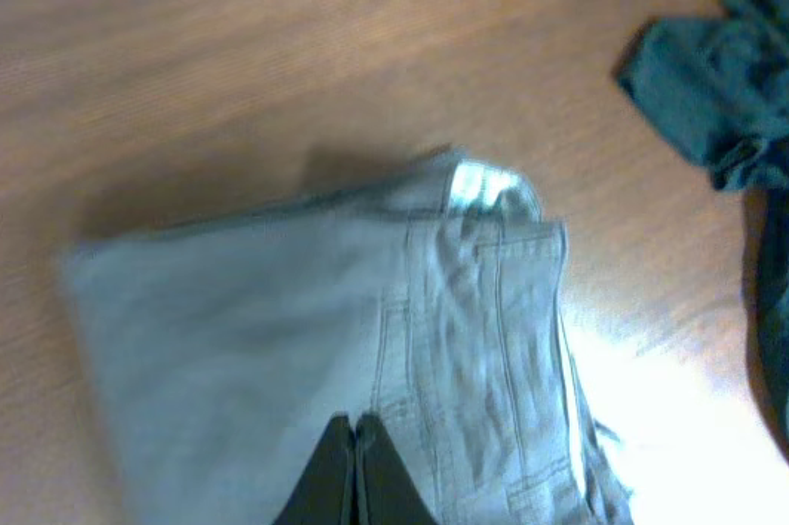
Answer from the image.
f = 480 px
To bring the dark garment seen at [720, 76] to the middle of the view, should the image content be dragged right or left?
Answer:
left
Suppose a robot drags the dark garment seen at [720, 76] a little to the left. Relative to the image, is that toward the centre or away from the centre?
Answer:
toward the centre
